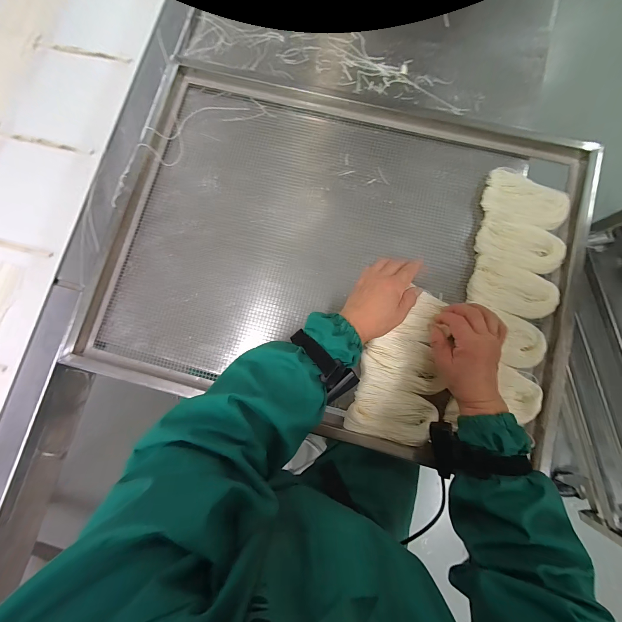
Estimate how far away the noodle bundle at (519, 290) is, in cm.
46.6
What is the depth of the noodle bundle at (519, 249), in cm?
47.3
